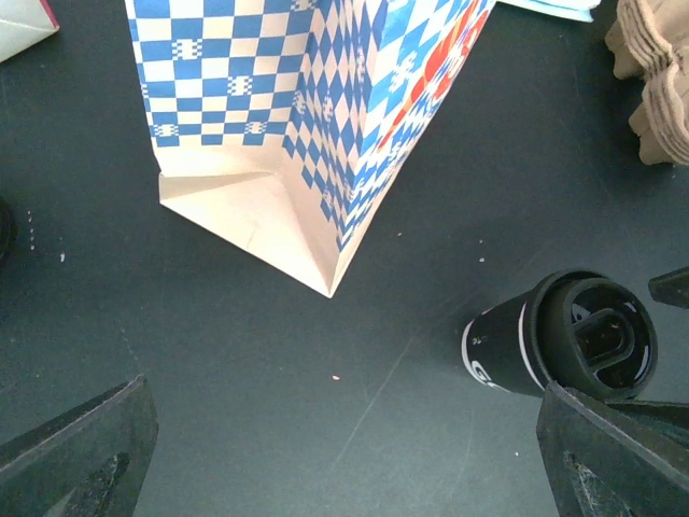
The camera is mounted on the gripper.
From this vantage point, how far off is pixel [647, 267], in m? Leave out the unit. 0.42
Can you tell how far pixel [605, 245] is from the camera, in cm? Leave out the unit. 42
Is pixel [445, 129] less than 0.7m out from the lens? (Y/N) Y
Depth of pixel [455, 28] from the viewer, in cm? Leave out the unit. 15
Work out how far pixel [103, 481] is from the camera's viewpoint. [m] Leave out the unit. 0.08
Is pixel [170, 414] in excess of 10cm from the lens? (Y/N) Y
